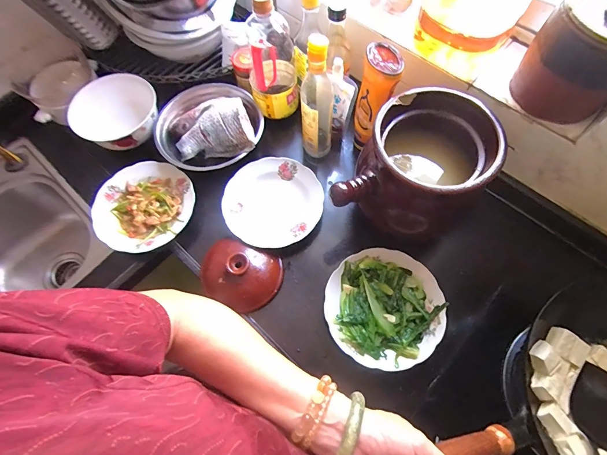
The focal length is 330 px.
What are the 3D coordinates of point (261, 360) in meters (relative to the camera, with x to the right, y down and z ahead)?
(-0.045, 0.142, 0.347)

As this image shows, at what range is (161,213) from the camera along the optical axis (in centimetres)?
66.7

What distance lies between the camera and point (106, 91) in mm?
745

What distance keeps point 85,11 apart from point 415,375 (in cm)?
98.8

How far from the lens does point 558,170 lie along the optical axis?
0.58m

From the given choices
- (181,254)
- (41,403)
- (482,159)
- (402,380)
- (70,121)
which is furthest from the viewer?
(70,121)

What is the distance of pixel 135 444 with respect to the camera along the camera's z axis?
0.16 meters

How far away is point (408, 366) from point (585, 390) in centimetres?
24.7

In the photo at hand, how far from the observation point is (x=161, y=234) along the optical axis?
649 millimetres

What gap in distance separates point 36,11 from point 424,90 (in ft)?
2.69

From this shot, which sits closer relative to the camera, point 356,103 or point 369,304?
point 369,304

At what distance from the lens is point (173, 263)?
0.69m

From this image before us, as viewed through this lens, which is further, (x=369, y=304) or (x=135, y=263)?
(x=135, y=263)

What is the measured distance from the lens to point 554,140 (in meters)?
0.54

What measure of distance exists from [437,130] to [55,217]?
980 mm

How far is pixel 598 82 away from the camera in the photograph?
490 millimetres

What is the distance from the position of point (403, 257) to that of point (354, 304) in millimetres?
130

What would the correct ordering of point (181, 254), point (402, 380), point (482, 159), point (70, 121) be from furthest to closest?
point (70, 121) > point (181, 254) > point (402, 380) > point (482, 159)

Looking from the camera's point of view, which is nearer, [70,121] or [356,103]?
[356,103]

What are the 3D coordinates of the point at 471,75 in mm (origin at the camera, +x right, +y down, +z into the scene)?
(297, -269, 575)

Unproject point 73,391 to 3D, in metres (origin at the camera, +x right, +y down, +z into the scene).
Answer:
(-0.129, 0.092, 0.182)

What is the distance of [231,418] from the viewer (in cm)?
20.6

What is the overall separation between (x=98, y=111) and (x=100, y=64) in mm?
113
